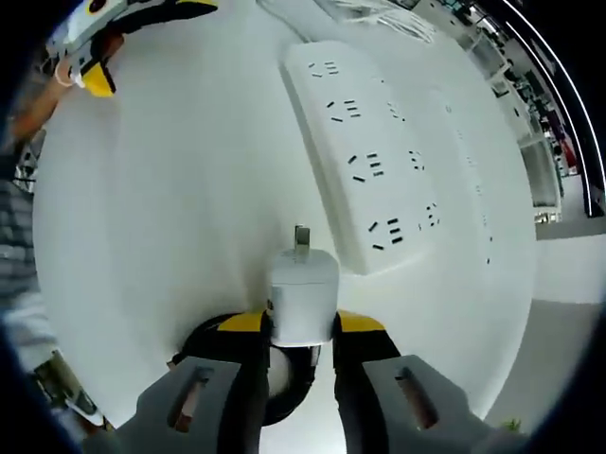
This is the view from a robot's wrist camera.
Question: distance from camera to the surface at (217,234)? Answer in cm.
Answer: 12.8 centimeters

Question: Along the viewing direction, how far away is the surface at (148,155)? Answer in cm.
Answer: 11.7 centimeters

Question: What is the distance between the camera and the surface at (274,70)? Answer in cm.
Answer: 14.5 centimeters

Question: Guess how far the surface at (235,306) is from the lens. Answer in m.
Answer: 0.127 meters

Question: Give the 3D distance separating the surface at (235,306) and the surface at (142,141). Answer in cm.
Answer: 15.4 centimeters

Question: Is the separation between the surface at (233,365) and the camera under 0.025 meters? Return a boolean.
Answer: false

